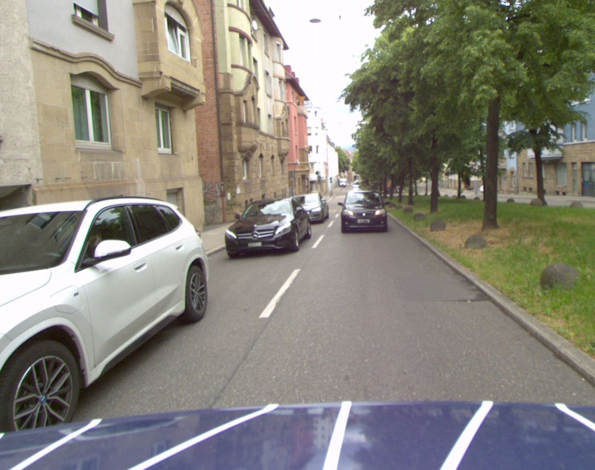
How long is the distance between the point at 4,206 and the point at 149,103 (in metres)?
6.12

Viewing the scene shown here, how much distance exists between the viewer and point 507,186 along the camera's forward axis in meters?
48.2

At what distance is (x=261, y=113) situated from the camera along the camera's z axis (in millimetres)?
29408

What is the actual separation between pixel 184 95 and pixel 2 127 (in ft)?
24.8

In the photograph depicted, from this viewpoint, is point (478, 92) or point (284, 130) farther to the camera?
point (284, 130)

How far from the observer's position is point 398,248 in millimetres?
11330

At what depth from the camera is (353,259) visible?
9.63 m

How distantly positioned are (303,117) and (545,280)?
4506 centimetres

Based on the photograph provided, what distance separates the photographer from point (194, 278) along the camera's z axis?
579 centimetres

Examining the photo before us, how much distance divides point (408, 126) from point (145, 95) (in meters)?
9.54

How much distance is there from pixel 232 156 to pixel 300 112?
2768 centimetres

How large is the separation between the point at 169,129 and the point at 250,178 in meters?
10.5

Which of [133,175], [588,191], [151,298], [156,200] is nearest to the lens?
[151,298]

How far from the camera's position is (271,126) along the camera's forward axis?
3352 cm

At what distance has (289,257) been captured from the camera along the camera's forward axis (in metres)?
10.8

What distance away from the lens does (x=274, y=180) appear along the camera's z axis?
32.6 meters

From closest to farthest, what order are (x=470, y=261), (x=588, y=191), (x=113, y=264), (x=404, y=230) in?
(x=113, y=264) → (x=470, y=261) → (x=404, y=230) → (x=588, y=191)

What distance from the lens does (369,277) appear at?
7927 millimetres

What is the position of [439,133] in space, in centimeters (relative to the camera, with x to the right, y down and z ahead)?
(593, -419, 1636)

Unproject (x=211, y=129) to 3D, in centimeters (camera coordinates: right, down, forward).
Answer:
(-450, -569, 2263)

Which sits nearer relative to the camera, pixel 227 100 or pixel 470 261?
pixel 470 261

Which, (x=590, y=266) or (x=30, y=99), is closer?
(x=590, y=266)

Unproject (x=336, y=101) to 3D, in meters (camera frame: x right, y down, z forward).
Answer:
(1.59, -5.27, 15.93)
